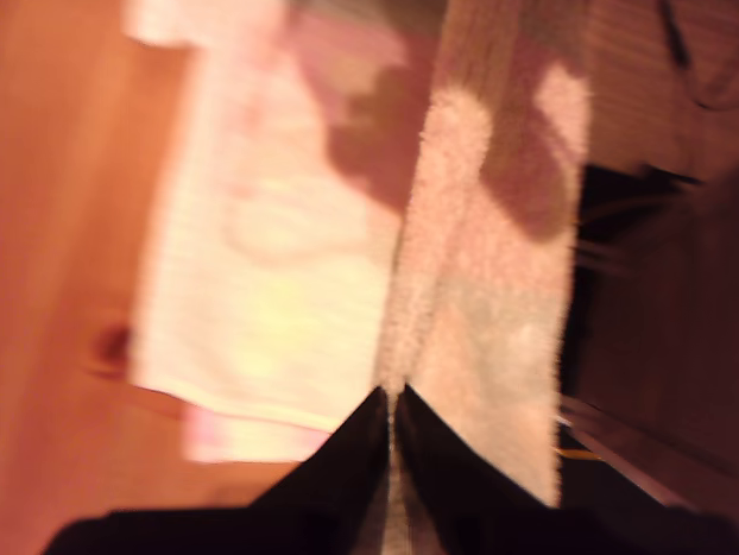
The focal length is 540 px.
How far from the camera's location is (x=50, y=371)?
0.211m

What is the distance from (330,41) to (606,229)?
0.744 metres

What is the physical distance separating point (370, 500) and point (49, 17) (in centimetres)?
23.1

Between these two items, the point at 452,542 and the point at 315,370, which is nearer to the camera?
the point at 452,542

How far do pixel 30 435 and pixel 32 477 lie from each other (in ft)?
0.052

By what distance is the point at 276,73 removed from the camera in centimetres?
22.1

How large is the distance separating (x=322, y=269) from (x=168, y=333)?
0.065m

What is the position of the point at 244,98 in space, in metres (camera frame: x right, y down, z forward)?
(-0.050, -0.072, 0.220)

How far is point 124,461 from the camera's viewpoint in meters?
0.209

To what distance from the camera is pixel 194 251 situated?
0.706 feet

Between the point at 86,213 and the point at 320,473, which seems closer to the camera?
the point at 320,473

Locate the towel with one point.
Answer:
(485, 267)

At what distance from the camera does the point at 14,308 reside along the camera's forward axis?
21.3 centimetres

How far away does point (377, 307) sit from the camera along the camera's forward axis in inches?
8.43

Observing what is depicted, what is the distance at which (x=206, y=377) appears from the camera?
211mm

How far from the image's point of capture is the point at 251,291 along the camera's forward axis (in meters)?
0.214

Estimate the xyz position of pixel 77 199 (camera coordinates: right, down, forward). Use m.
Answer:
(-0.115, -0.031, 0.216)
